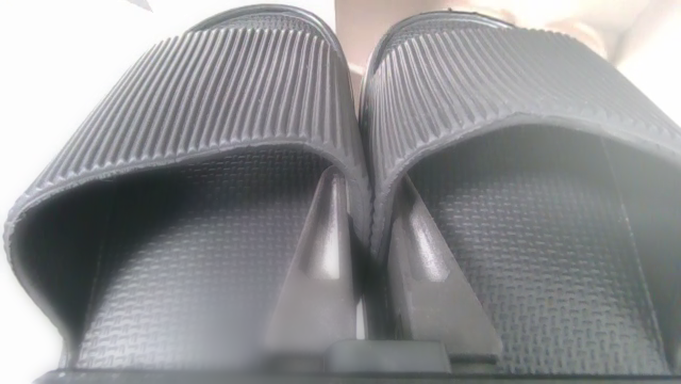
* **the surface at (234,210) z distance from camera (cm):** 14.8
